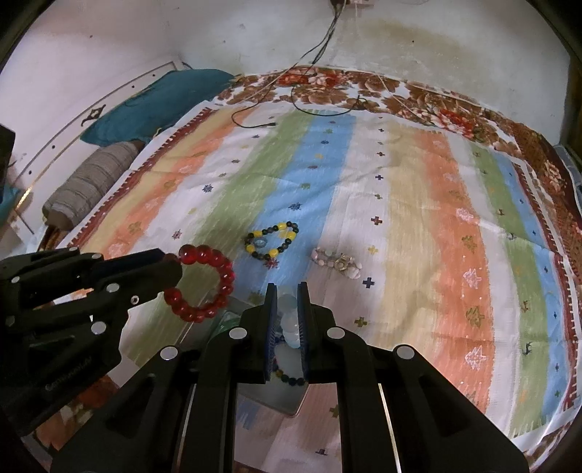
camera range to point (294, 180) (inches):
17.1
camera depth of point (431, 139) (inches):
20.5
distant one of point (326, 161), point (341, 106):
point (341, 106)
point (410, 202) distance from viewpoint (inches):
14.6
